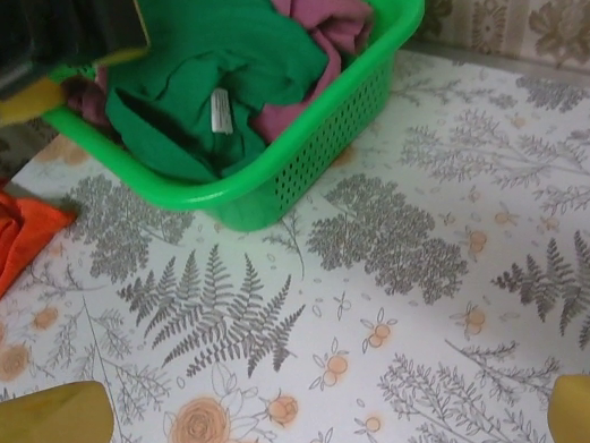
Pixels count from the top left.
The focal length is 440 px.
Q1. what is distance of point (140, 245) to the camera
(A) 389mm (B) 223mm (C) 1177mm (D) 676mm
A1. A

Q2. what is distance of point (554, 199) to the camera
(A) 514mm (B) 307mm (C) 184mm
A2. B

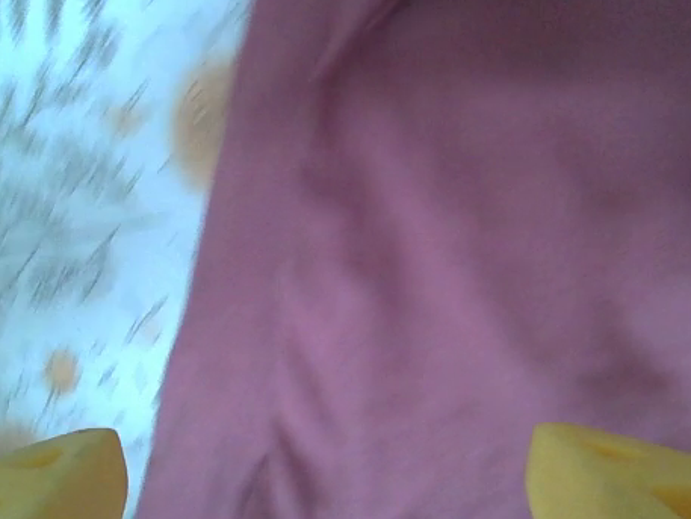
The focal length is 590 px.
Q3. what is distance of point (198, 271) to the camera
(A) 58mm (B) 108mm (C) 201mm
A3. C

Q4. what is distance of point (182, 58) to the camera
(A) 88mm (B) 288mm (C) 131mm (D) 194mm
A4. D

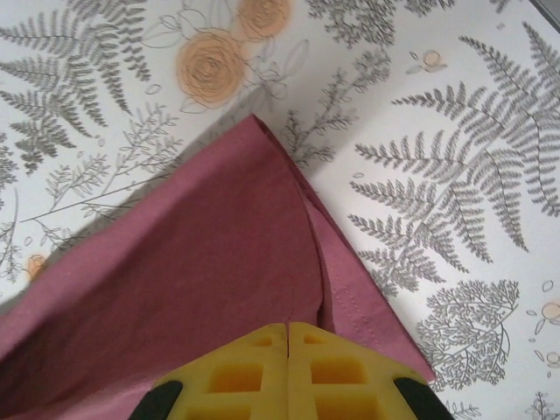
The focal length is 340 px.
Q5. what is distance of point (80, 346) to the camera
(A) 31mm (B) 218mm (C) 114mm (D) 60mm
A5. B

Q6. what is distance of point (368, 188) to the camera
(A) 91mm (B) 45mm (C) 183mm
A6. C

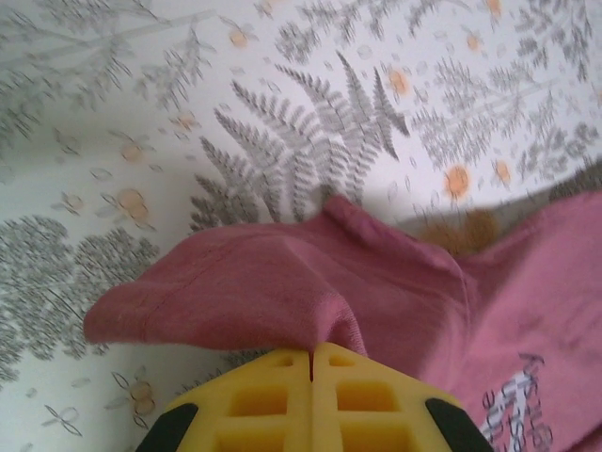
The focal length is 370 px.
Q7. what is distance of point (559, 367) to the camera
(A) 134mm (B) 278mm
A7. B

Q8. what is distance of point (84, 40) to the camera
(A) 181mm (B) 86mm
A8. A

